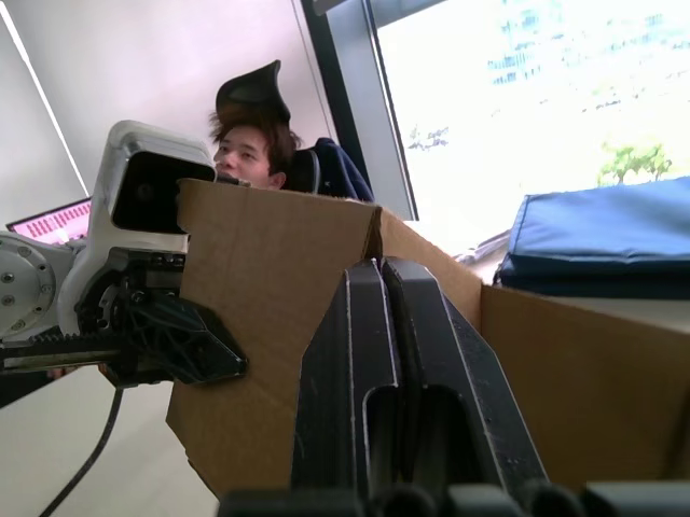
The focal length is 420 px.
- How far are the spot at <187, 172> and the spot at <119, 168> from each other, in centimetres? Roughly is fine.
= 3
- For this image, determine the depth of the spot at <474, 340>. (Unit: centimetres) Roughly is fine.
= 7
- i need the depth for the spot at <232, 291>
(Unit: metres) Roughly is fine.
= 0.15
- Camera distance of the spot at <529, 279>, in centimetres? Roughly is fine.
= 45
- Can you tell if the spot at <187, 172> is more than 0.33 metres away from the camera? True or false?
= false
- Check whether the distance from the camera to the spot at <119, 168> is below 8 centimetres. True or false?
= false
